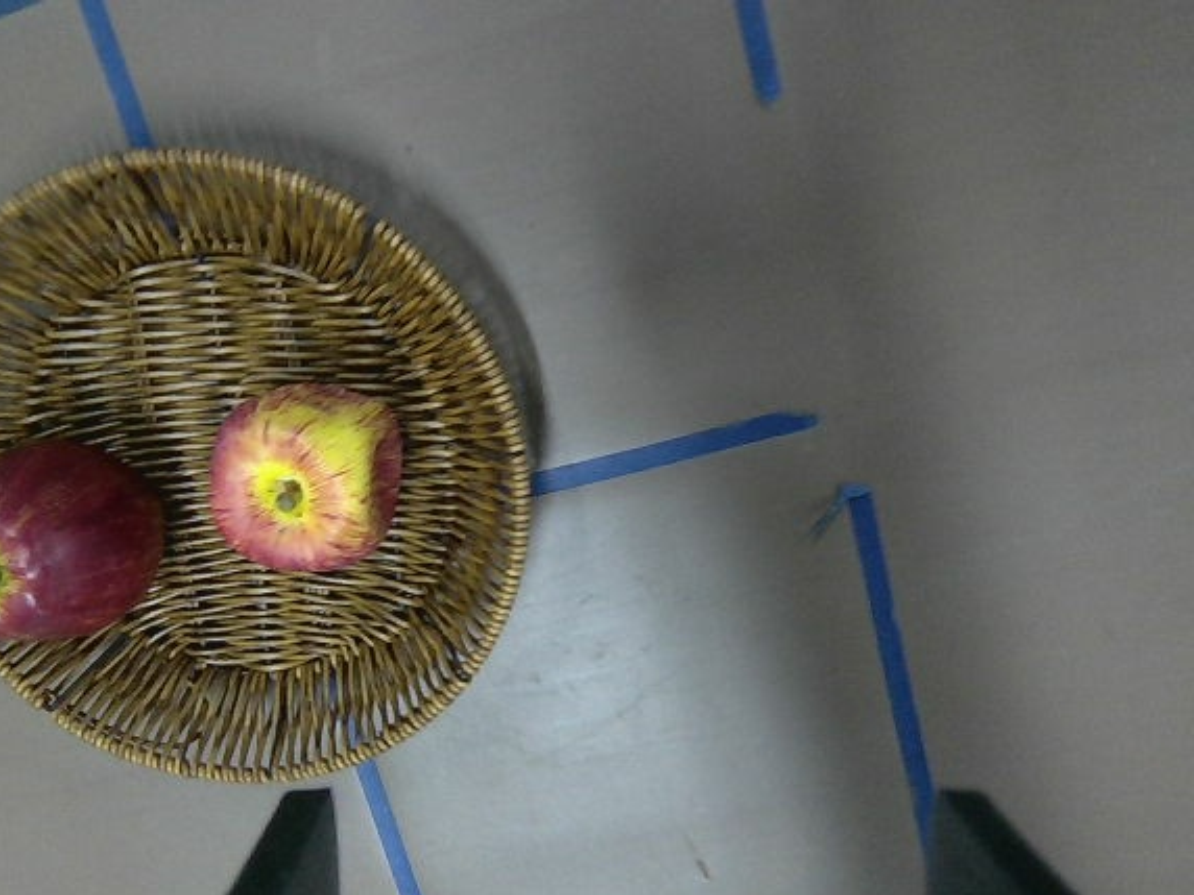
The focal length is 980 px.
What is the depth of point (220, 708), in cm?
41.8
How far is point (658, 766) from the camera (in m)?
0.43
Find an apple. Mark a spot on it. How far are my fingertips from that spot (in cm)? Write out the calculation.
Where the fingertips would meet: pixel (613, 736), depth ≈ 15.9 cm
Apple: pixel (305, 460), depth ≈ 33.0 cm
Forward = object depth - fingertip depth = 33.0 - 15.9 = 17.1 cm
Right of the fingertips ≈ -9.2 cm
Down from the fingertips ≈ -5.2 cm
Distance = sqrt(forward^2 + right^2 + down^2) = sqrt(17.1^2 + (-9.2)^2 + (-5.2)^2) = 20.1 cm
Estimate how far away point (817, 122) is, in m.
0.36
